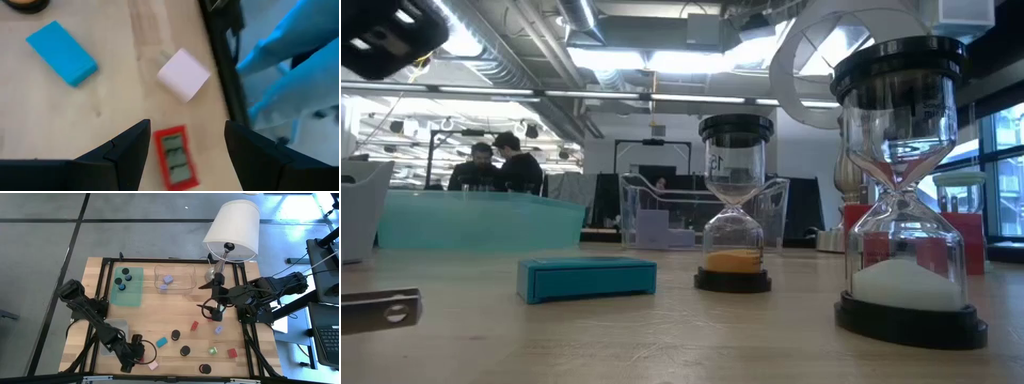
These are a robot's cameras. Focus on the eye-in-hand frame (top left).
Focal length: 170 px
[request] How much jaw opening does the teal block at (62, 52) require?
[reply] 3.5 centimetres
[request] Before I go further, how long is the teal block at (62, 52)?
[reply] 6.5 centimetres
